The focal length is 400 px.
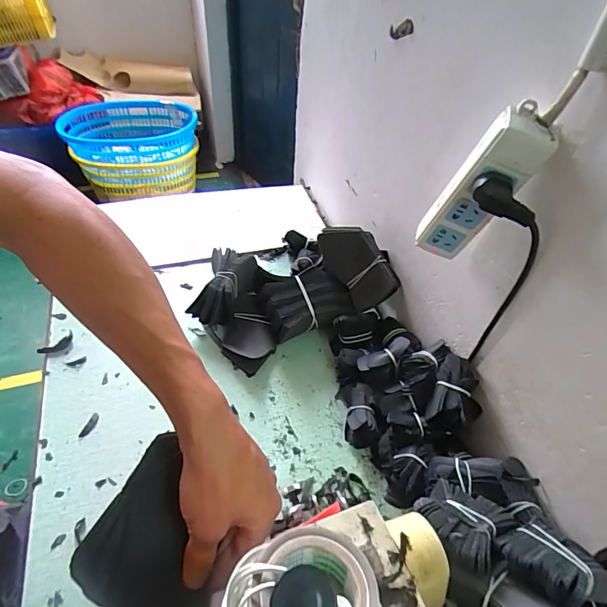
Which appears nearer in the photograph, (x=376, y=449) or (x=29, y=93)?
(x=376, y=449)

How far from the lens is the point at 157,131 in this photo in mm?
1960

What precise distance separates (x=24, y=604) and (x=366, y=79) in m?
0.81

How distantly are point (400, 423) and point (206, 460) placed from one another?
312 millimetres

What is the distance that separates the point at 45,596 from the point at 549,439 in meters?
0.55

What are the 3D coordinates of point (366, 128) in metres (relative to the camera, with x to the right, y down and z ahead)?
(0.119, -0.329, 0.758)

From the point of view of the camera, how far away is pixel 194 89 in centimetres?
210.4

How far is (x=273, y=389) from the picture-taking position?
0.60m

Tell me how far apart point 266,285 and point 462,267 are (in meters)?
0.29

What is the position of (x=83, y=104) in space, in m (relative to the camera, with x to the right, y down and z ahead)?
(-1.002, -0.909, 1.837)

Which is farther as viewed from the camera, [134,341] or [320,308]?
[320,308]

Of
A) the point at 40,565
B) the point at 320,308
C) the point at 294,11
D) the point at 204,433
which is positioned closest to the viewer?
the point at 204,433

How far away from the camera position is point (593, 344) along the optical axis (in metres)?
0.36

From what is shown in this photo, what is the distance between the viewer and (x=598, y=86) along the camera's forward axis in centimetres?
30.6

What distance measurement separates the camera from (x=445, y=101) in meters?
0.59

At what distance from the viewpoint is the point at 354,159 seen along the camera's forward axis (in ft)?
2.69

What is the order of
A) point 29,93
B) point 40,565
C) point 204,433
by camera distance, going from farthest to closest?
point 29,93 > point 40,565 > point 204,433

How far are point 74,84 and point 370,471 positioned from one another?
6.943ft

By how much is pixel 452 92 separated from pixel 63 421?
27.57 inches

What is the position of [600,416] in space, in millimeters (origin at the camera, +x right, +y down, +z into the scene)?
(273, 104, 369)

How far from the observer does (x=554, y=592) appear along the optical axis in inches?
12.80

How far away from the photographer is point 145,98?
1931 millimetres

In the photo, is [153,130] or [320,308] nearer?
[320,308]
